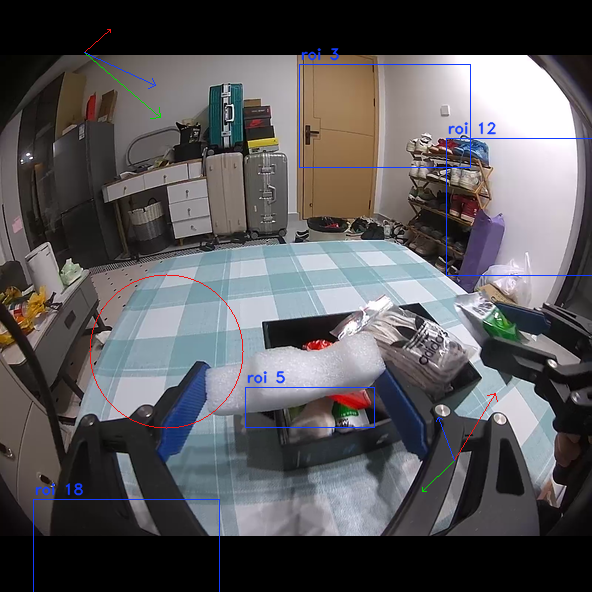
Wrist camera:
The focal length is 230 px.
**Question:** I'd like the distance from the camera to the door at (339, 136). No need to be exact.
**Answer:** 1897 mm

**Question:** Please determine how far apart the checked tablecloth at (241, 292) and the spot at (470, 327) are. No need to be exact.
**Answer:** 407 mm

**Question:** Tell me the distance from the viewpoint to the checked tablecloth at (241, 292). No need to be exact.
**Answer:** 386 mm

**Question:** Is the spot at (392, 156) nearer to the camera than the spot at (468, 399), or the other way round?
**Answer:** the spot at (468, 399)

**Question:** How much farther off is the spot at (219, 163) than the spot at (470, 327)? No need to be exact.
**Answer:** 1160 mm

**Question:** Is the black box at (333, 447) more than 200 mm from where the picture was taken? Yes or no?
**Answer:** no

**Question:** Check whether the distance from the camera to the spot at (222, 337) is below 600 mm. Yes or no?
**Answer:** yes

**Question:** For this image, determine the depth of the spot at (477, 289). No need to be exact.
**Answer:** 1000 mm

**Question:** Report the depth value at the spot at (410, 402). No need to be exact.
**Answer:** 77 mm

